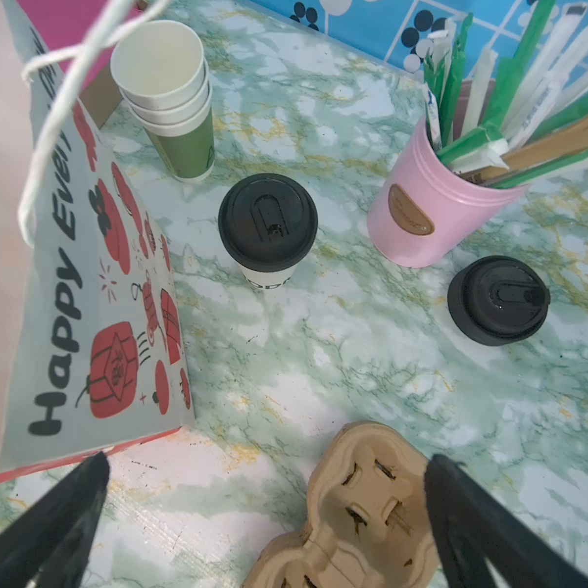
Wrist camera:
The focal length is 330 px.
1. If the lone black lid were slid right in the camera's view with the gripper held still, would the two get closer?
no
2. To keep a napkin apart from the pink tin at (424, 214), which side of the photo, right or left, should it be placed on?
left
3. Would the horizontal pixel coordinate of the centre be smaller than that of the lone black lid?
yes
